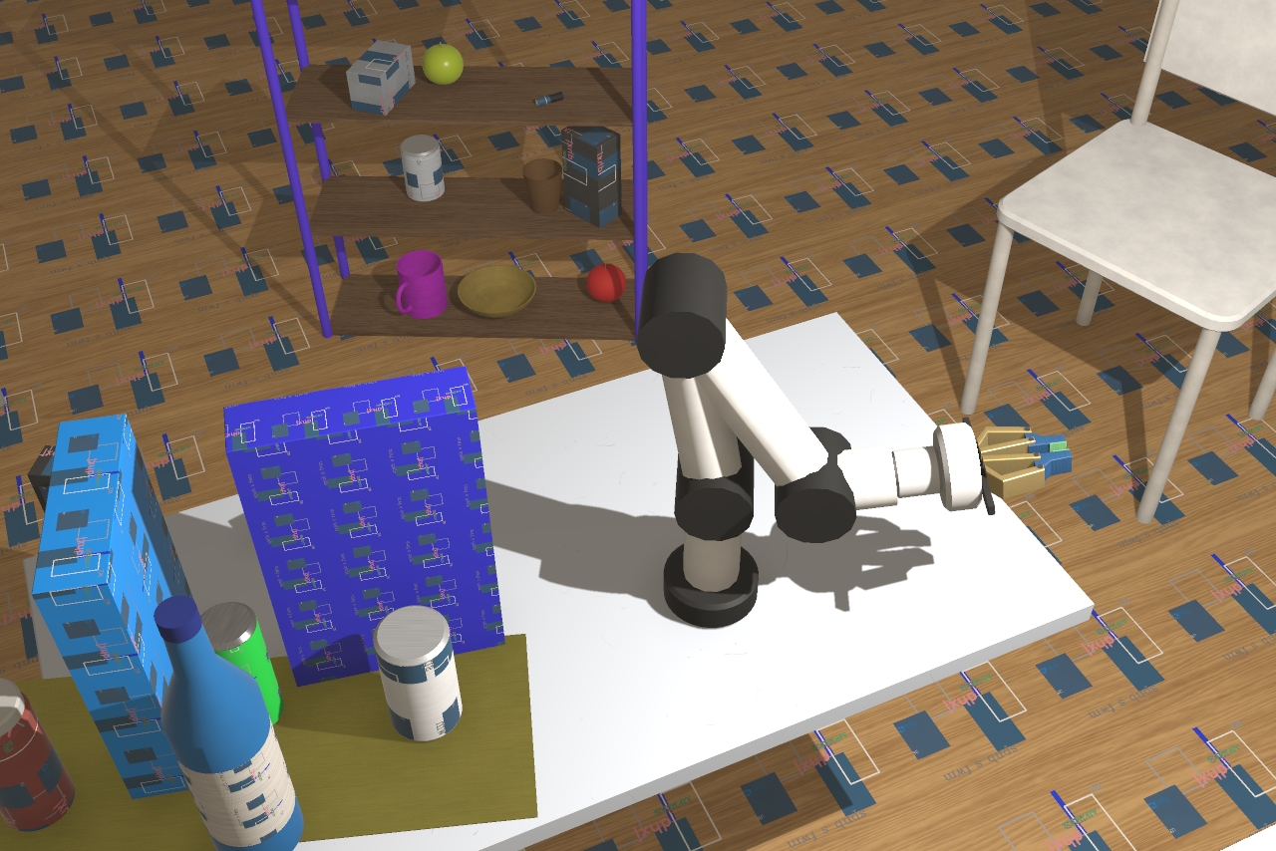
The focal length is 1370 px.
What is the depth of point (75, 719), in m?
1.27
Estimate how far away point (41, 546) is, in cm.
105.0
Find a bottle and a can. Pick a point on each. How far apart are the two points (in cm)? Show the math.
Bottle: at (224, 740), depth ≈ 103.8 cm
Can: at (418, 672), depth ≈ 117.9 cm
Difference in the image plane ≈ 12.6 cm
Depth difference = 117.9 - 103.8 = 14.1 cm
Straight-line distance = √(difference in the image plane² + depth difference²) = √(12.6² + 14.1²) = 18.9 cm
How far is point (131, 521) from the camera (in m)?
1.12
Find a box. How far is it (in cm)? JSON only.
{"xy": [112, 593], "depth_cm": 103.4}
